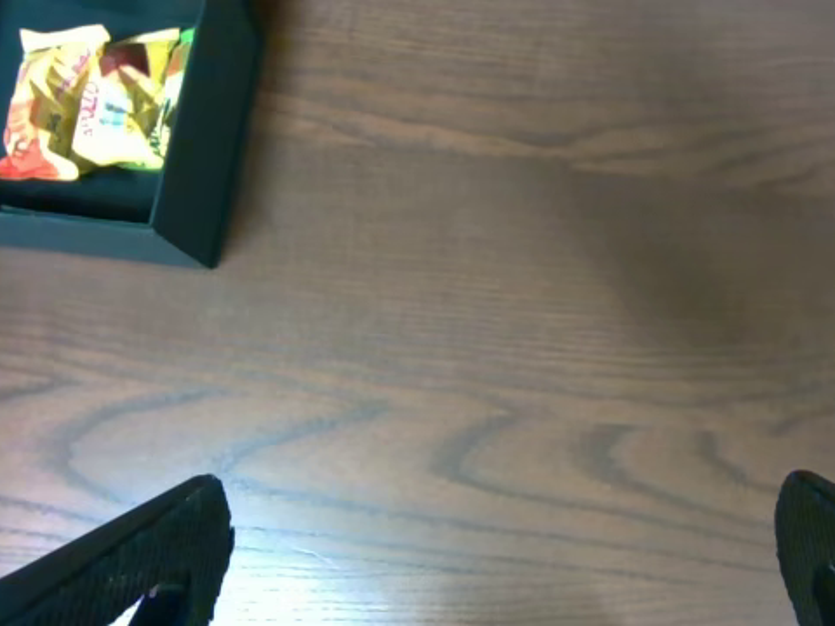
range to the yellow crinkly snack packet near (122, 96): 34.8 centimeters
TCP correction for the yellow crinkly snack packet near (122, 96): Left by 23.3 centimeters, up by 4.8 centimeters
